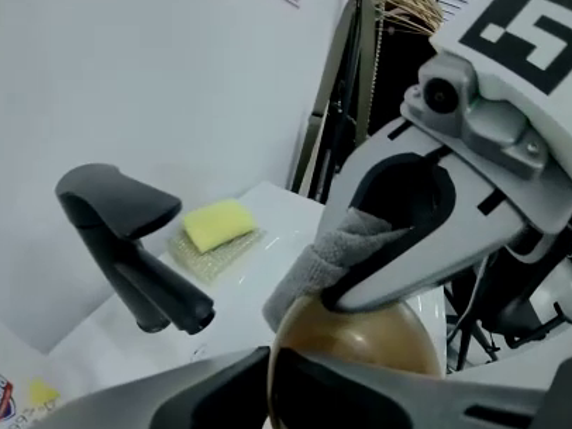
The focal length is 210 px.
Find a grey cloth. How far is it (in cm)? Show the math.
Location: (364, 234)
Endpoints: (312, 245), (338, 279)
Size in pixels = √((338 − 312)² + (279 − 245)²) = 43 px
True size ≈ 2.0 cm
Depth = focal length × true size / size in pixels = 210 × 2.0 / 43 = 9.8 cm
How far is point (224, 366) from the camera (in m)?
0.08
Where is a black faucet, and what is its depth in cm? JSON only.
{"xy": [110, 206], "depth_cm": 7.8}
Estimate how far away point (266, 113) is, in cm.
36.7
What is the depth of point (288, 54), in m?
0.32
